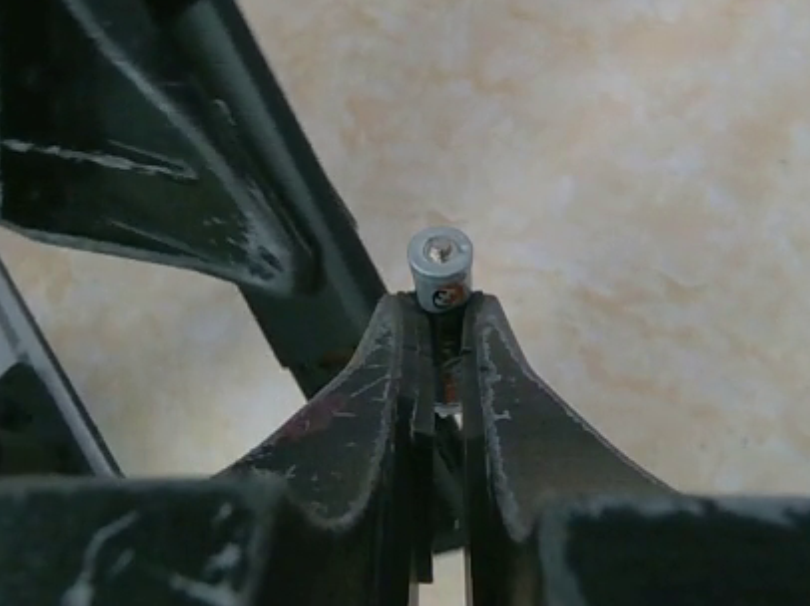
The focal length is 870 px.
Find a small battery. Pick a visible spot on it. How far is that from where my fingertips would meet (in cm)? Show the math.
Where the fingertips would meet: pixel (448, 316), depth ≈ 14.9 cm
Small battery: pixel (437, 268), depth ≈ 13.1 cm
Forward = object depth - fingertip depth = 13.1 - 14.9 = -1.8 cm
Right of the fingertips ≈ -0.1 cm
Down from the fingertips ≈ -1.0 cm
Total distance = sqrt(forward^2 + right^2 + down^2) = sqrt((-1.8)^2 + (-0.1)^2 + (-1.0)^2) = 2.1 cm
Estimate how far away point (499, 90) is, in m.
0.570
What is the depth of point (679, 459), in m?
0.419
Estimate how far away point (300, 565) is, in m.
0.039
